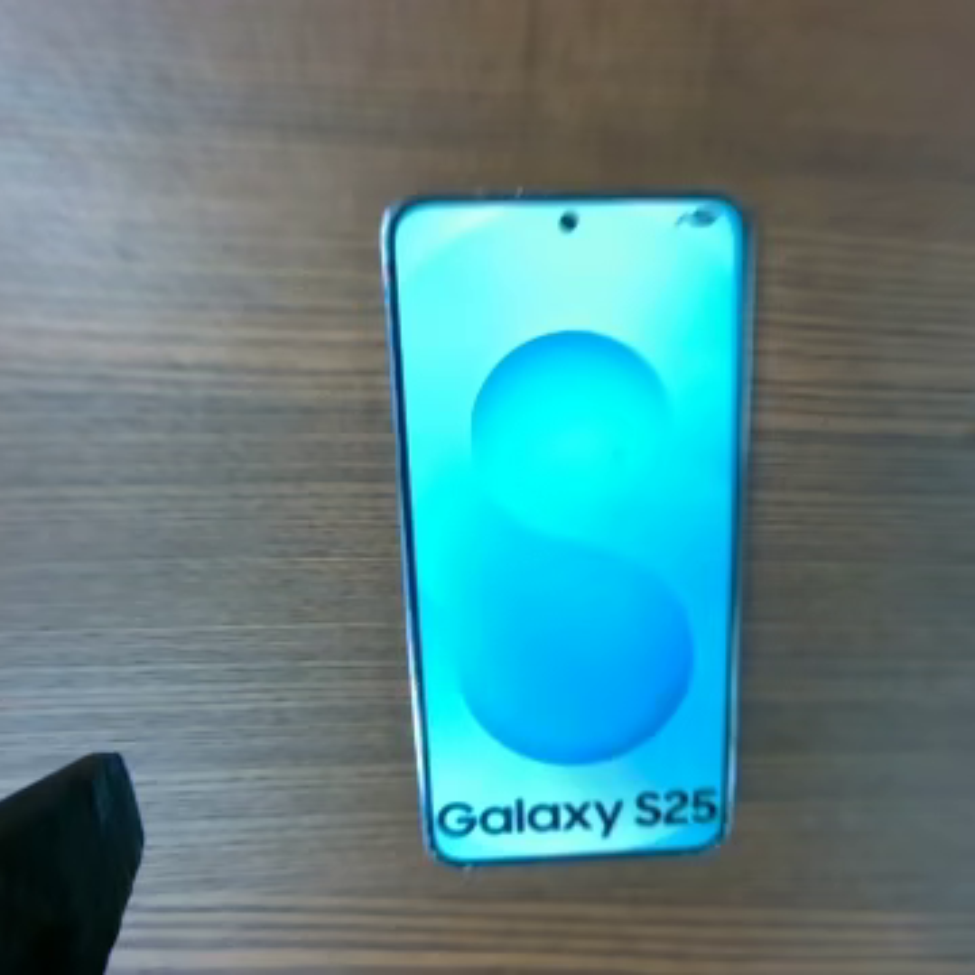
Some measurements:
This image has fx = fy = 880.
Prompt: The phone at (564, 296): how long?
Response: 14.4 cm

